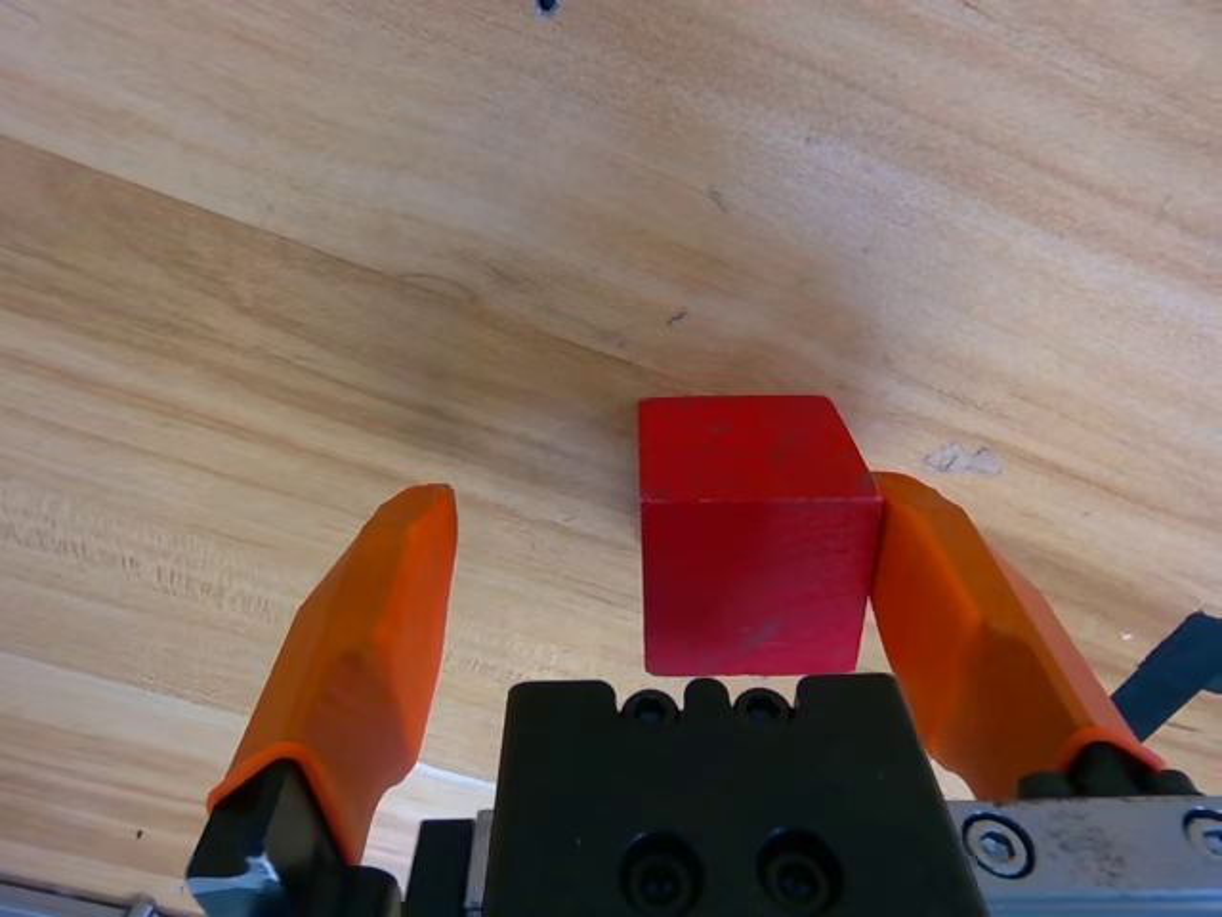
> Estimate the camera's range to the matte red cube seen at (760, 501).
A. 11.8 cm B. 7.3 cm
A
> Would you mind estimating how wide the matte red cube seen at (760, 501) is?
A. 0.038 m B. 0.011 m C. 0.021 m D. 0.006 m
A
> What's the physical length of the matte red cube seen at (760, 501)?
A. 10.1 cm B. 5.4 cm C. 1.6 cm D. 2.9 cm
B
